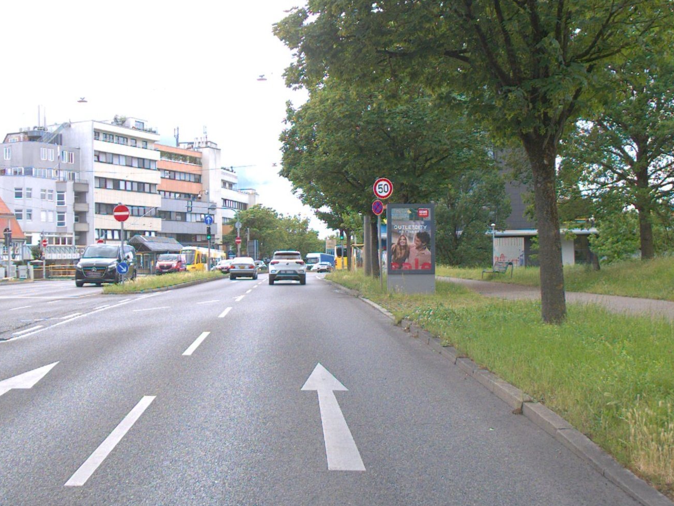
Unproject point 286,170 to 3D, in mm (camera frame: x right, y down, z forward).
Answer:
(-2150, -3350, 35343)

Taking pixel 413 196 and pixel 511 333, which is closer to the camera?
pixel 511 333

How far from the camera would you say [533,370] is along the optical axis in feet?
28.4

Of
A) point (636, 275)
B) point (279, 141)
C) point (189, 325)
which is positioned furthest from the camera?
point (279, 141)

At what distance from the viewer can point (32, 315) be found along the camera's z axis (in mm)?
17758

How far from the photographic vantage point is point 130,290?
2861 cm

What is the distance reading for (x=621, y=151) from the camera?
30624 mm

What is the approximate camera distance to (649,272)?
2334 centimetres

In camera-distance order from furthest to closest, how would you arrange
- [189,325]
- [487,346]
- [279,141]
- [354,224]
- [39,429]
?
[354,224]
[279,141]
[189,325]
[487,346]
[39,429]

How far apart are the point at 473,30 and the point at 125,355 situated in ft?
21.8

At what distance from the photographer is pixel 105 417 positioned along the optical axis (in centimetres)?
716

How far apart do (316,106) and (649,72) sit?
58.7ft

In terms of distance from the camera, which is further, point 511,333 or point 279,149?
point 279,149

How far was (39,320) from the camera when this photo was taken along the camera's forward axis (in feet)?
54.3

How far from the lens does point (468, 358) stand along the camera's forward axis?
34.1 ft

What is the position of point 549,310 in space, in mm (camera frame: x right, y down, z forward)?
(3178, 825, 12614)

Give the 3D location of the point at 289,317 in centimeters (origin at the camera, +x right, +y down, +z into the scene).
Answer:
(-97, 126, 1712)

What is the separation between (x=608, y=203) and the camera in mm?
26551

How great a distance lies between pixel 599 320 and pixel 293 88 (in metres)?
6.75

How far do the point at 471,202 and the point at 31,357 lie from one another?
63587 mm

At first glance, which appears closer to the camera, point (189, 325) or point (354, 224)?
point (189, 325)

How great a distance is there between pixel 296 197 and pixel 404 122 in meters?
24.9

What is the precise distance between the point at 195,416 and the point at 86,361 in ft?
12.0
